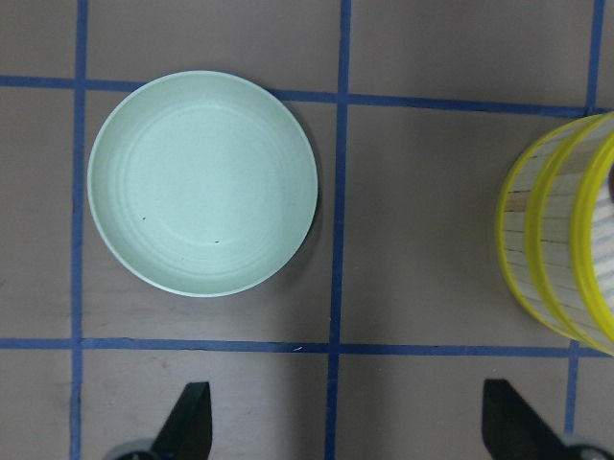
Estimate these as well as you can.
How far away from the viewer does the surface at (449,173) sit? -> 43.0 centimetres
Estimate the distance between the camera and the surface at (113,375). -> 41.8 centimetres
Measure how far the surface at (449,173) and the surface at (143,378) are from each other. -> 35.2 centimetres
